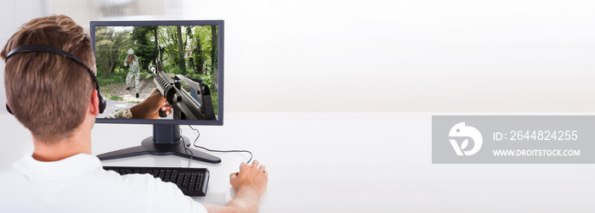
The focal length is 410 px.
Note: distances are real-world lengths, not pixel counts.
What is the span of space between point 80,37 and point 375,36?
340 cm

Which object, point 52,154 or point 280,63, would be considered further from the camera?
point 280,63

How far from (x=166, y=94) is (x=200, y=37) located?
0.21 metres

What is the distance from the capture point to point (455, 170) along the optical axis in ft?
4.09

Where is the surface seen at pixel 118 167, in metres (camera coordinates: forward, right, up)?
(1.16, -0.50, -0.17)

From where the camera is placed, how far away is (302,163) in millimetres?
1299

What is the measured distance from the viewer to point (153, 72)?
132cm

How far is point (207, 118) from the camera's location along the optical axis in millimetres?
1319

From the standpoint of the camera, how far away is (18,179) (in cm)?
69

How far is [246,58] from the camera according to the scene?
12.5 ft

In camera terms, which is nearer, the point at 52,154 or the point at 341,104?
the point at 52,154

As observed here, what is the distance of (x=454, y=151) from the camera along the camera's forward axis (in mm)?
1395

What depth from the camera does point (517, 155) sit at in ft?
4.54

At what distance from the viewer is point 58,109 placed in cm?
70

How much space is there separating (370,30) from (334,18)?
36 cm

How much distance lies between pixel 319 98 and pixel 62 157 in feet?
11.2

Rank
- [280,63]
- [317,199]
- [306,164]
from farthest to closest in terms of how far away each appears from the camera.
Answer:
[280,63]
[306,164]
[317,199]

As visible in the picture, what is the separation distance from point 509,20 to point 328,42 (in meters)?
1.73

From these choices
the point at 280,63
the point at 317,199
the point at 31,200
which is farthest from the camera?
the point at 280,63

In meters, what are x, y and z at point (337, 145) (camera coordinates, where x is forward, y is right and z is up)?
(1.47, 0.14, -0.14)

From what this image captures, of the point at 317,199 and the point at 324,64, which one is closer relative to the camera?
the point at 317,199

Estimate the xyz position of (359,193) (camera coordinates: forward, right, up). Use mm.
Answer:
(1088, 162, -231)

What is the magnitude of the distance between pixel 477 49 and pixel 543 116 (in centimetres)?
202
